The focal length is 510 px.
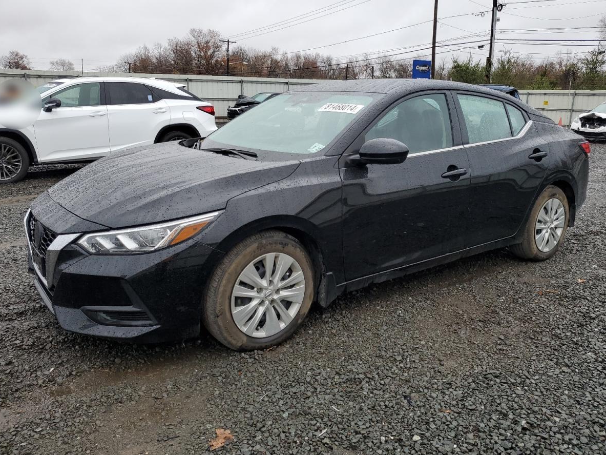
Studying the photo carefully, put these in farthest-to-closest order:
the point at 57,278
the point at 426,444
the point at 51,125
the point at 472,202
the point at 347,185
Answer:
the point at 51,125 > the point at 472,202 > the point at 347,185 > the point at 57,278 > the point at 426,444

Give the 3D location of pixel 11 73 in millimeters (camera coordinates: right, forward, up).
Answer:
(-12878, 22978, 6815)

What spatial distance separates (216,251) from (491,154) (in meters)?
2.46

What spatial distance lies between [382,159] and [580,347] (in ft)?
5.64

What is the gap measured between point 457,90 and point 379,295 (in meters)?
1.72

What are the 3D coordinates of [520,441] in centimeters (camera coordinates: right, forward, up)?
(99, 232, -98)

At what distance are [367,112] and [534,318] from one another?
6.14 feet

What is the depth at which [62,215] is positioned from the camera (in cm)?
293

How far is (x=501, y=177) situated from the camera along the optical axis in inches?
161

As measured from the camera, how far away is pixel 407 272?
12.2 feet

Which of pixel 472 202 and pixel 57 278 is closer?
pixel 57 278

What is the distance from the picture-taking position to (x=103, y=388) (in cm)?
273

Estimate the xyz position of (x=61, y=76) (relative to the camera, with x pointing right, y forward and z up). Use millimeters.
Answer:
(-10638, 22842, 6651)

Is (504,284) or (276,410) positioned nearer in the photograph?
(276,410)

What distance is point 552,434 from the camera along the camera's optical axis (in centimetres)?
236

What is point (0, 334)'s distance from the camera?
3.23 metres

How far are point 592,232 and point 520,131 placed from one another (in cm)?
226

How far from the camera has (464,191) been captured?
3.84m

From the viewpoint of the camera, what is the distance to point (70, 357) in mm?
2997

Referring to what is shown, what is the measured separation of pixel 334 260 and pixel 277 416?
1080 millimetres

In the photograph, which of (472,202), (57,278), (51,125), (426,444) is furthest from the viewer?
(51,125)

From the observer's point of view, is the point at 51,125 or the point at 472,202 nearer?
the point at 472,202

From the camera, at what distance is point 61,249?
272 cm
